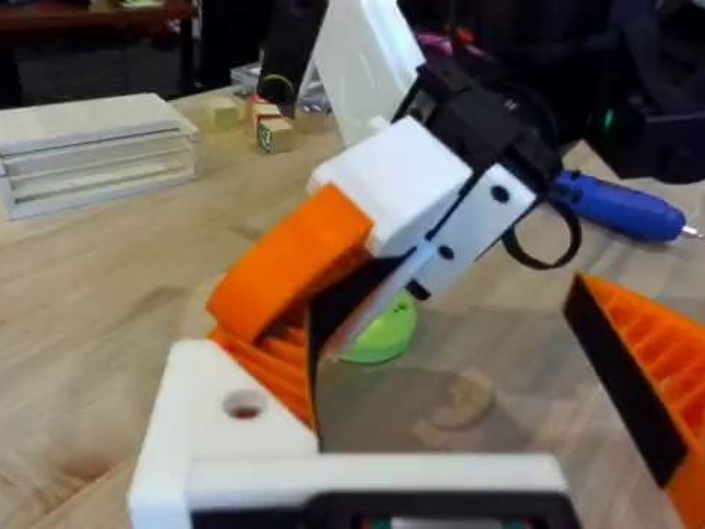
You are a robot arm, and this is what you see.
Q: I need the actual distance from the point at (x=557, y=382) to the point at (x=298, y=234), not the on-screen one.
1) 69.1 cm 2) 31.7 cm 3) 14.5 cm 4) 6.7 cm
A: 2)
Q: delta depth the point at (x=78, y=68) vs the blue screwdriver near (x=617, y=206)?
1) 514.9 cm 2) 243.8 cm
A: 2)
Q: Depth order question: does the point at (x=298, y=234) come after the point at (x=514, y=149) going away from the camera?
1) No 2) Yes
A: 1)
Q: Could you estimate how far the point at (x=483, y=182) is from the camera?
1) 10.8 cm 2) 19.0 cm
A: 2)
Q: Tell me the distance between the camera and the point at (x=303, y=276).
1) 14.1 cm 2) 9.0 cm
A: 1)
